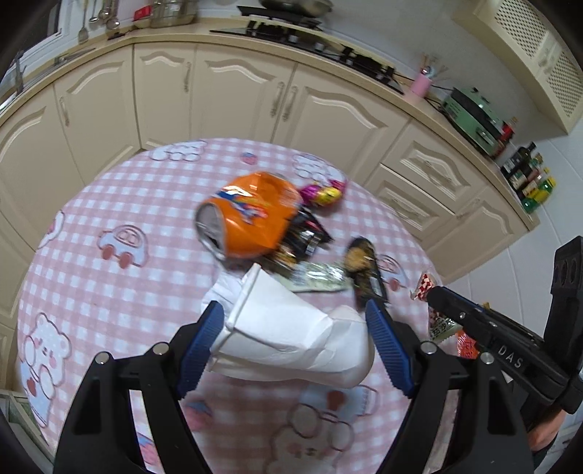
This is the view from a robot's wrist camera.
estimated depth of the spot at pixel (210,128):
834 mm.
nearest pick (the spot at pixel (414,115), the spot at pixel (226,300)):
The spot at pixel (226,300).
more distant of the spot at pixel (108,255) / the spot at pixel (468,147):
The spot at pixel (468,147).
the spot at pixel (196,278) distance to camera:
190 mm.
